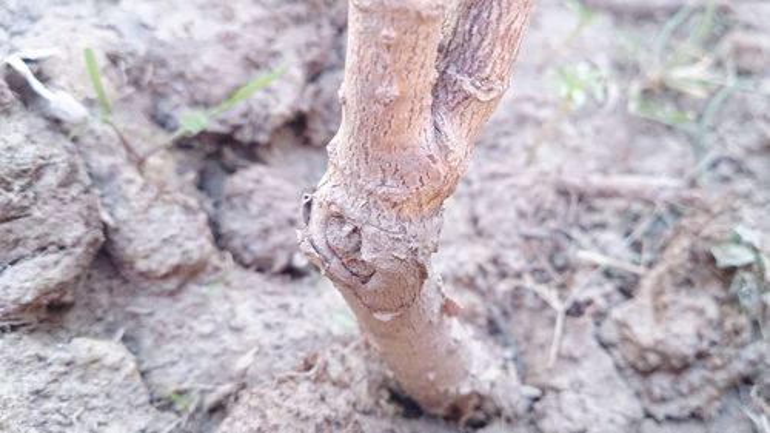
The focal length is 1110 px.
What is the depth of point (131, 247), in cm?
27.9
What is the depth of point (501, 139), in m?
0.362
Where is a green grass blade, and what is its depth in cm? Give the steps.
Location: (247, 91)
Endpoints: (210, 114), (285, 68)
Span in the image = sqrt((285 - 210)^2 + (114 - 68)^2) = 88 px
Physical span ≈ 2.3 cm
Depth = focal length * physical span / span in the image = 1110 * 2.3 / 88 = 29.0 cm
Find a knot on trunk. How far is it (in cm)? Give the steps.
Location: (364, 256)
Endpoints: (304, 216), (419, 293)
Span in the image = sqrt((419 - 304)^2 + (293 - 216)^2) = 138 px
Physical span ≈ 2.9 cm
Depth = focal length * physical span / span in the image = 1110 * 2.9 / 138 = 23.3 cm
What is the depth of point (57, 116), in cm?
27.3
